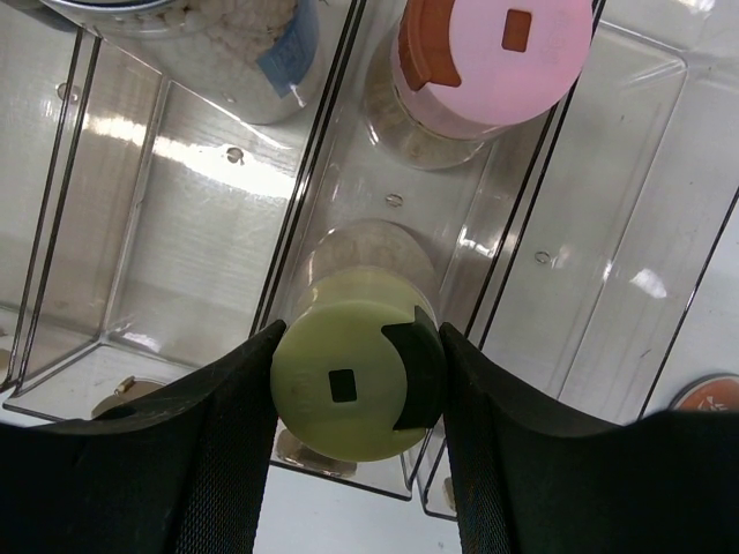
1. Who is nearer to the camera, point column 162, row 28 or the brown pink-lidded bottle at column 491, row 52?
It looks like point column 162, row 28 is nearer.
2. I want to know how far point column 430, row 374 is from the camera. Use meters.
Approximately 0.117 meters.
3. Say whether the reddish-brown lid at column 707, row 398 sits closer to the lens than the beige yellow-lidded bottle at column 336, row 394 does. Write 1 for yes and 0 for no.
0
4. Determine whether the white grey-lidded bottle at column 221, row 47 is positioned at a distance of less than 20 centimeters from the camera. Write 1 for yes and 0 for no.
1
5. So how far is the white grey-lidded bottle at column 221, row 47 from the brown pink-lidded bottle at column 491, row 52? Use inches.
Estimated: 2.6 inches.
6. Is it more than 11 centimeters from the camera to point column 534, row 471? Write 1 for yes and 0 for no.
0
